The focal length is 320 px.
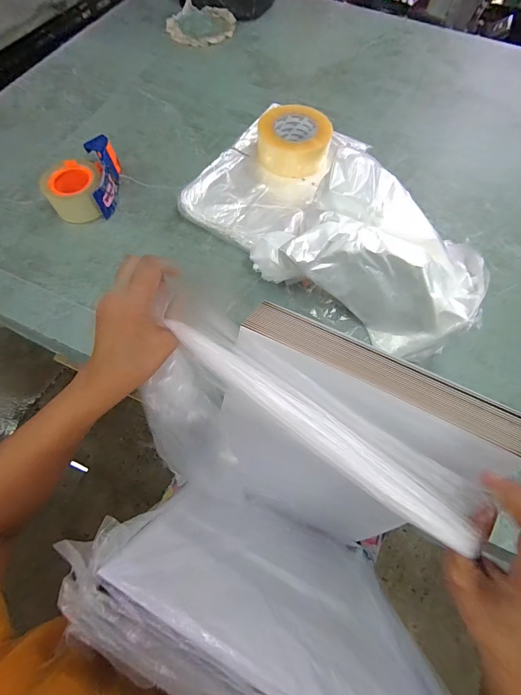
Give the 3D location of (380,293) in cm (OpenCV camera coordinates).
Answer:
(17.1, -7.7, 45.1)

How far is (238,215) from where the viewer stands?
54.7 centimetres

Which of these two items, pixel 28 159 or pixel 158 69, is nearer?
pixel 28 159

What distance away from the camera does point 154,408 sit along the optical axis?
0.317 metres

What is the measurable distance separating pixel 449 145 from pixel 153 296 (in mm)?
780

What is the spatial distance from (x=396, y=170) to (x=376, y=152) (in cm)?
6.3

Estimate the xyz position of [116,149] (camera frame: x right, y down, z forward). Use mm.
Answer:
(-296, -408, 653)

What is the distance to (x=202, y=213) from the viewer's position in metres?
0.546

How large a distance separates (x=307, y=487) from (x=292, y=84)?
0.888 meters

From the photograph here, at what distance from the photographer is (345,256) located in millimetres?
430

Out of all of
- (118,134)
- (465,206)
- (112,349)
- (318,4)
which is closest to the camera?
(112,349)

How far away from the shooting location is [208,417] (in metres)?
0.345

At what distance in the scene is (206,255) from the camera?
1.818 ft

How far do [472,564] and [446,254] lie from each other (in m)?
0.383

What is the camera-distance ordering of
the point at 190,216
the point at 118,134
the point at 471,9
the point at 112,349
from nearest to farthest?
the point at 112,349, the point at 190,216, the point at 118,134, the point at 471,9

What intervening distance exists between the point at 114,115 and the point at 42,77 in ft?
0.779

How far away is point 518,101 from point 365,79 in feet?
1.261

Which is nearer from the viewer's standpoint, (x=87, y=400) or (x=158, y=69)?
(x=87, y=400)

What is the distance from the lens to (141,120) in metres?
0.702

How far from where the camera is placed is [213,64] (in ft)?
2.620

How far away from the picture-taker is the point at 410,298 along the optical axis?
43.3 cm

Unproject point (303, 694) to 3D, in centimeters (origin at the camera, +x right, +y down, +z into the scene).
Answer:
(2.5, 19.9, 18.2)

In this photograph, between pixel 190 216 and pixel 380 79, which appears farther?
pixel 380 79
